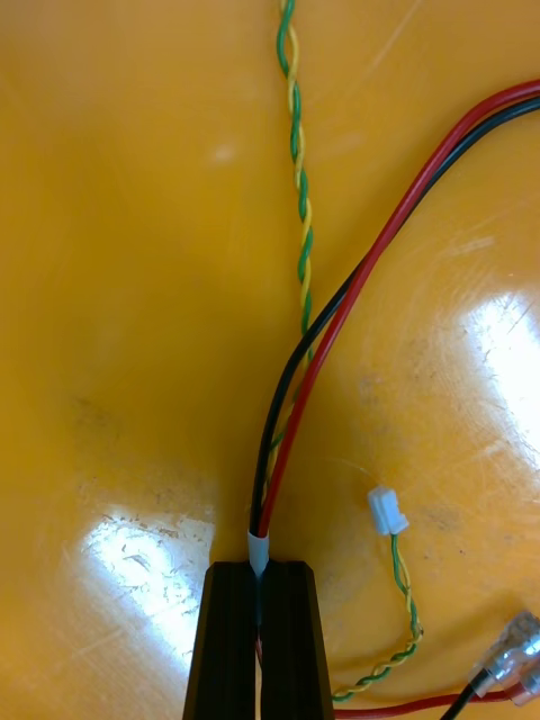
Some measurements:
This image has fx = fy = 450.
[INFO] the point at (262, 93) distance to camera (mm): 67
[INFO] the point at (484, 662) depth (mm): 106
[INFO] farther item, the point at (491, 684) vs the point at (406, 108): point at (491, 684)
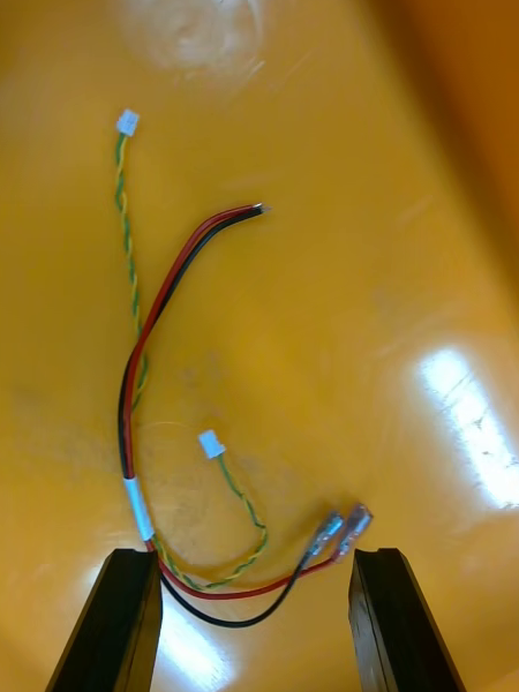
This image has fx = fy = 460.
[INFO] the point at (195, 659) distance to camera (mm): 174
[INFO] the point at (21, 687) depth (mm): 174
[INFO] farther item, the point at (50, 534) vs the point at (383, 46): point at (50, 534)
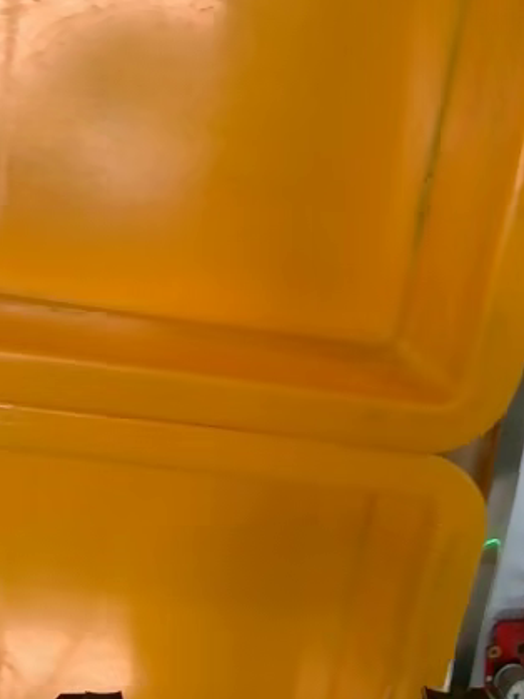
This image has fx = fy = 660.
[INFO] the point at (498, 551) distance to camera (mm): 247
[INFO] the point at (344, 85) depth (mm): 239
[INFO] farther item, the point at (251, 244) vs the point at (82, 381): point at (251, 244)
